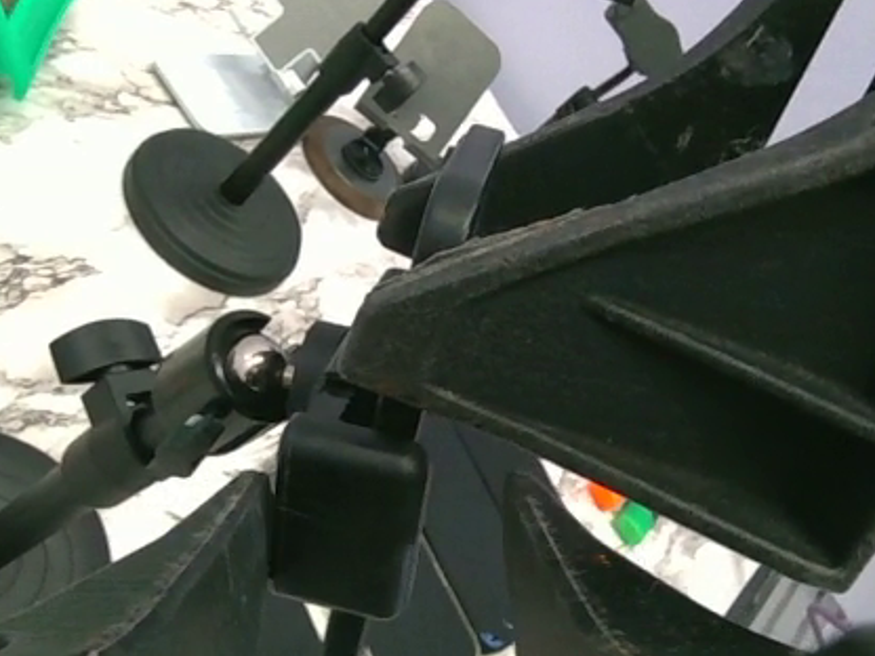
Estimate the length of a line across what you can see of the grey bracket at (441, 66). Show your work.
True size ≈ 9.1 cm
Edges: (396, 133), (472, 22)
Size in the image = √((472 − 396)² + (133 − 22)²) = 135 px
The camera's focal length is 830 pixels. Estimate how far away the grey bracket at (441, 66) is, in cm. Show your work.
Depth = focal length × true size / size in the image = 830 × 9.1 / 135 = 55.9 cm
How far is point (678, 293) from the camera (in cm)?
11.5
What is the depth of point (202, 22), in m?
0.587
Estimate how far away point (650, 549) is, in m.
0.646
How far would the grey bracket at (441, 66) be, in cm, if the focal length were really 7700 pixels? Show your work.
Depth = focal length × true size / size in the image = 7700 × 9.1 / 135 = 519.0 cm
